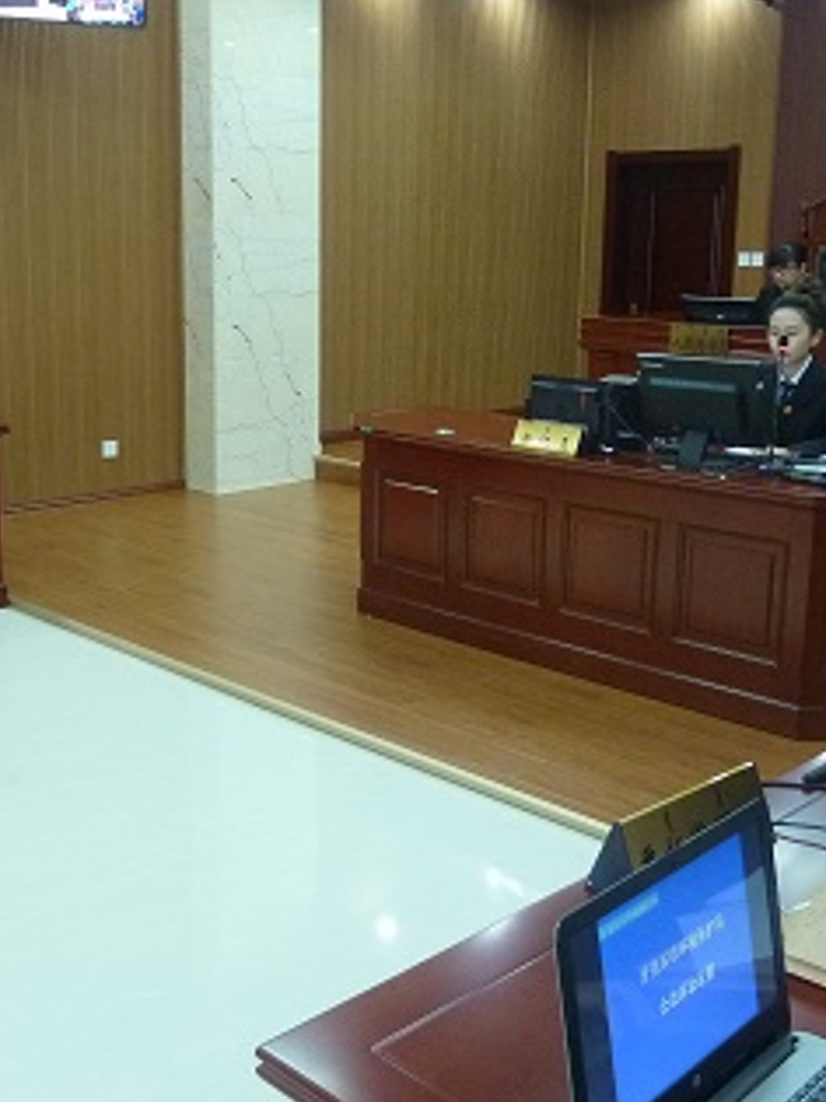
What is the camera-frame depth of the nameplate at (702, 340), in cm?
698.4
